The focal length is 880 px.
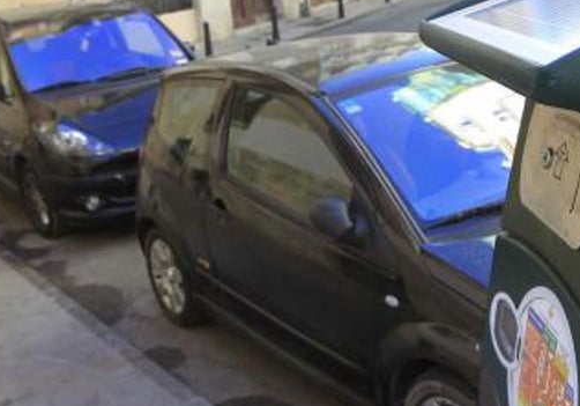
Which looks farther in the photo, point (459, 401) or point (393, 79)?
point (393, 79)

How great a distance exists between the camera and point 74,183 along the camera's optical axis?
6325mm

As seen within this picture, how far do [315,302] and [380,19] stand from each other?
17.2m

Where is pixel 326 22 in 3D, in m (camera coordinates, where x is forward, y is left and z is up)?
(20.53, -0.87, 4.25)

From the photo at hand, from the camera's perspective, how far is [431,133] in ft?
11.4

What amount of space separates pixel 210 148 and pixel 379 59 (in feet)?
3.11

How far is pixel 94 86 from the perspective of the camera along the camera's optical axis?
7.00 meters

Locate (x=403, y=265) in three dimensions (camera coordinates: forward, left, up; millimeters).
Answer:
(3042, -398, -216)

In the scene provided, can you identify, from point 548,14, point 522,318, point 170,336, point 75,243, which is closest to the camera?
point 548,14

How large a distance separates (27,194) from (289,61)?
11.5 ft

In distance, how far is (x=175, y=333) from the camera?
492 centimetres

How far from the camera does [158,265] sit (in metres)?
5.08

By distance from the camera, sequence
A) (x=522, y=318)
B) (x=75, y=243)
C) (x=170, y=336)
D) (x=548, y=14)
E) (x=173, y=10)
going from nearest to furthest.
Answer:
(x=548, y=14)
(x=522, y=318)
(x=170, y=336)
(x=75, y=243)
(x=173, y=10)

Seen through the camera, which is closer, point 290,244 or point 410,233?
point 410,233

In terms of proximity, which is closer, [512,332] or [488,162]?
[512,332]

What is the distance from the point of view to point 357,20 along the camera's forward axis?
20.3 metres

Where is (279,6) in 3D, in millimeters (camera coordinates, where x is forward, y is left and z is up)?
(21567, 252, 4846)

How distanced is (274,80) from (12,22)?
4.30m

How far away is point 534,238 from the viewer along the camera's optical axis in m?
1.56

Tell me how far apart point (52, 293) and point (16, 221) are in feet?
6.43

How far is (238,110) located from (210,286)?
0.90 metres

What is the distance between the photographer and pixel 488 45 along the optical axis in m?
1.29

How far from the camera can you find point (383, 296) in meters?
3.14
